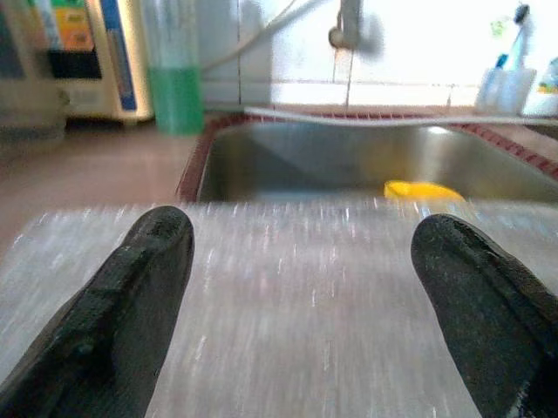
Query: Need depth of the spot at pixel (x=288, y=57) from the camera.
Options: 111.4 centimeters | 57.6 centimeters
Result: 57.6 centimeters
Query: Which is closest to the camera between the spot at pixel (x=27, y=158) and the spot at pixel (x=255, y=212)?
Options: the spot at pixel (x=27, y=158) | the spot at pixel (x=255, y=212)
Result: the spot at pixel (x=255, y=212)
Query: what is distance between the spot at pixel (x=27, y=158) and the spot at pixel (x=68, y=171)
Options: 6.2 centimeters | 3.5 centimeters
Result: 6.2 centimeters
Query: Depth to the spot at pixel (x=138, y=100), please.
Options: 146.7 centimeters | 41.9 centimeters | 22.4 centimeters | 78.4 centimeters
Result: 41.9 centimeters
